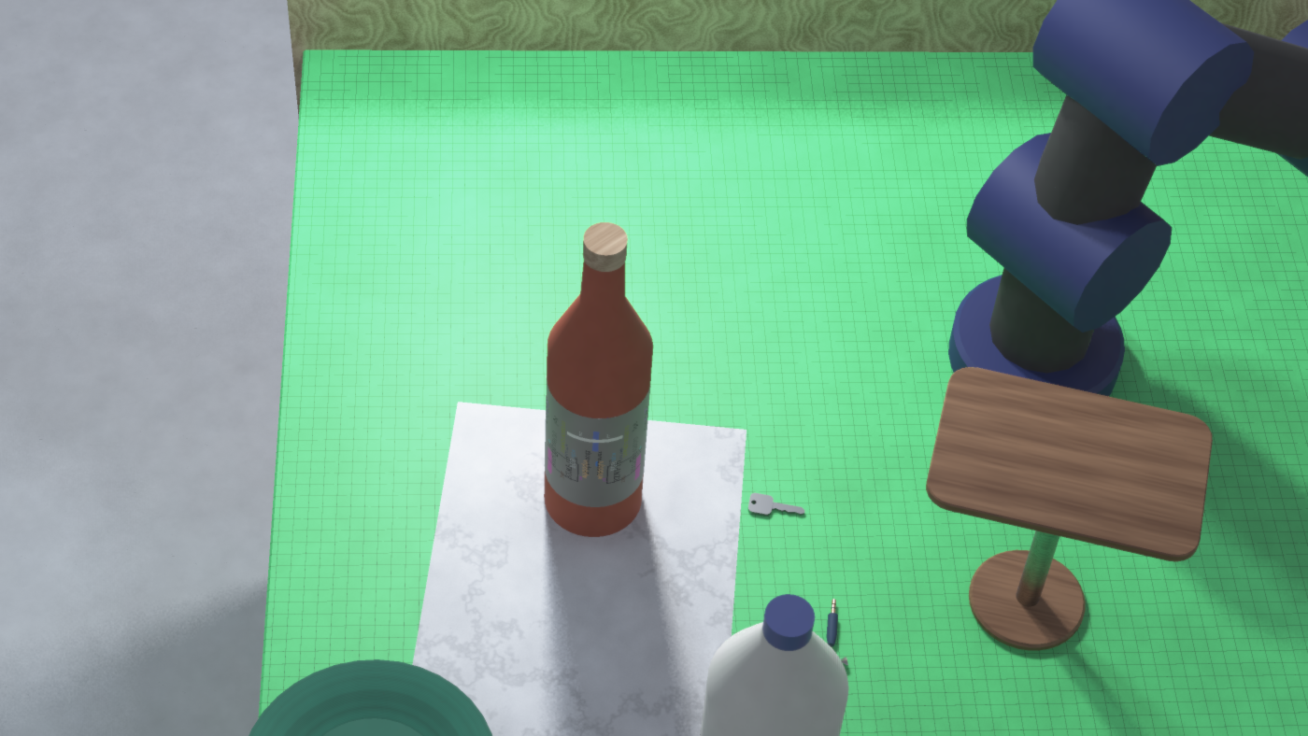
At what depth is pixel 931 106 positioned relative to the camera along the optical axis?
6.906 feet

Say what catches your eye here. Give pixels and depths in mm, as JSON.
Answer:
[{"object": "plug", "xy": [831, 625], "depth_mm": 1748}]

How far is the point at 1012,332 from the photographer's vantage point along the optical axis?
1856 millimetres

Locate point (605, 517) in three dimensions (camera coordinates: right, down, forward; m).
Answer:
(-0.036, 0.114, 1.778)

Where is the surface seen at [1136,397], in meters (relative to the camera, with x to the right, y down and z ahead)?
(0.392, 0.024, 1.908)

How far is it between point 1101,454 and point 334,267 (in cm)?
67.4

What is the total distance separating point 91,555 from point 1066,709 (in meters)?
1.42

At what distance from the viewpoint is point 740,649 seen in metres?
1.43

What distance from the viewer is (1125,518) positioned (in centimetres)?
160.4

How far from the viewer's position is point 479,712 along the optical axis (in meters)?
1.67

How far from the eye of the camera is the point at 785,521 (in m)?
1.81

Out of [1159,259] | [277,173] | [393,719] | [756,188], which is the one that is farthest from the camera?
[277,173]

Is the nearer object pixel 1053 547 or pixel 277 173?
pixel 1053 547

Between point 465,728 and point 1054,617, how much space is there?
1.474ft

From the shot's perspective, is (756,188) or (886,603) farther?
(756,188)

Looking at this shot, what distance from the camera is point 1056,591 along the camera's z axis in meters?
1.78

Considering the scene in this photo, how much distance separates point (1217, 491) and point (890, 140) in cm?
44.1

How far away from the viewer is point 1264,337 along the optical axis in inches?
76.94
